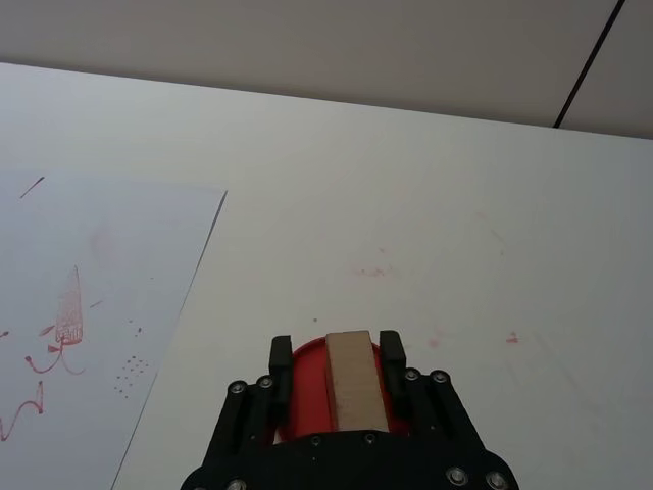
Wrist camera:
Guess how far the spot at pixel (28, 290) is from the lens. Approximately 0.225 m.
Quick one: depth of the spot at pixel (287, 218)? Approximately 0.271 m.
Estimate, in the real 3D scene, the distance from the spot at pixel (287, 218) to the spot at pixel (28, 290). Approximately 0.156 m.
Where along the depth axis is the spot at pixel (580, 349), counting from the camera? Approximately 0.223 m.
Identify the one closer to the camera: the spot at pixel (416, 22) or the spot at pixel (143, 454). The spot at pixel (143, 454).
